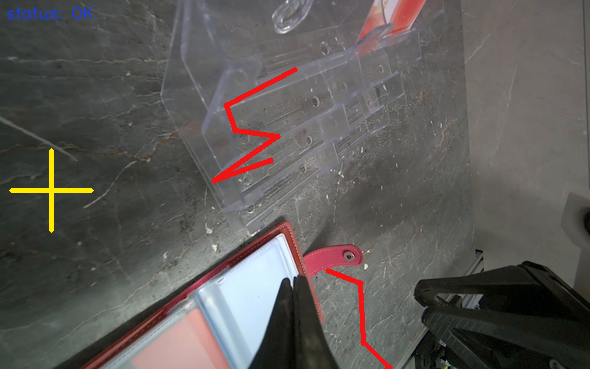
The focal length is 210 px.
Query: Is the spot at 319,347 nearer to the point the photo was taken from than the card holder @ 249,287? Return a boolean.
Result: True
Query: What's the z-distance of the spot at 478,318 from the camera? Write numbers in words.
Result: Fourteen centimetres
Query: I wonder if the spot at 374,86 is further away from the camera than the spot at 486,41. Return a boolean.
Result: False
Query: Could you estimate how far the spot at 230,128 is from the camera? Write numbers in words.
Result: Sixteen centimetres
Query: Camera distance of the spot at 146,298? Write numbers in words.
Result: Thirteen centimetres
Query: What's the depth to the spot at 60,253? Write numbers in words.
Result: Ten centimetres
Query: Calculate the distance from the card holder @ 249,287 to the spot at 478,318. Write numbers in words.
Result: Sixteen centimetres
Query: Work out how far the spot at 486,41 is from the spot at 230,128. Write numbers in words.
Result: Seventy centimetres
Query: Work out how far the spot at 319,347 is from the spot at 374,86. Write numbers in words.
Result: Twenty-eight centimetres
